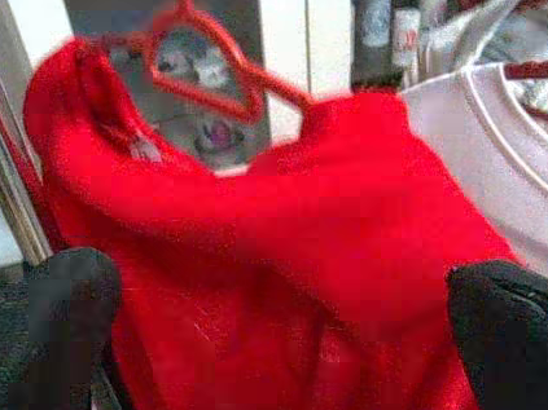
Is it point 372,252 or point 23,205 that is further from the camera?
point 23,205

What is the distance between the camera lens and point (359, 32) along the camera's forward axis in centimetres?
88.0

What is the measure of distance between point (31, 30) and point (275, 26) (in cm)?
30.1

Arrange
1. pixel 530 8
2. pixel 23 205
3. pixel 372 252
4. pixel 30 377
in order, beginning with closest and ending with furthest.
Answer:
pixel 30 377 → pixel 372 252 → pixel 23 205 → pixel 530 8

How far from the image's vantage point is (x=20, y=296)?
0.243 ft

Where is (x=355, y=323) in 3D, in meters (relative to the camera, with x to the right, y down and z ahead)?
(0.022, 0.032, 0.141)

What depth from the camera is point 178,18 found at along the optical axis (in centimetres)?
20.4

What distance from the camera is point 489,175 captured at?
10.42 inches

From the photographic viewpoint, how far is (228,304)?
217mm

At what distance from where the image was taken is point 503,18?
313 mm

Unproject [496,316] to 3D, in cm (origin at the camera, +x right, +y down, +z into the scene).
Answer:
(3.5, 1.8, 8.4)

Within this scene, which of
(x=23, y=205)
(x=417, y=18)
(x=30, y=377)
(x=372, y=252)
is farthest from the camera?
(x=417, y=18)

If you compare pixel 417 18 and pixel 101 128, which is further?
pixel 417 18

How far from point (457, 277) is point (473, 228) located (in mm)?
42

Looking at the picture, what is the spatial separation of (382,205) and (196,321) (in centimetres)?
11.8

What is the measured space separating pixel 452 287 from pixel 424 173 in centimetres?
4.8

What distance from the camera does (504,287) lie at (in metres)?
0.084

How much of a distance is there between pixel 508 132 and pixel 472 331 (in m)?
0.189

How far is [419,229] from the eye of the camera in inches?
5.32

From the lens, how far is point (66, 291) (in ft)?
0.248

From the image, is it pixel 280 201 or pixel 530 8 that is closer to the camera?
pixel 280 201

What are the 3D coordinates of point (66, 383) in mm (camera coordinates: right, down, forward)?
(-30, 26, 72)

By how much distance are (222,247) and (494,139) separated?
6.45 inches
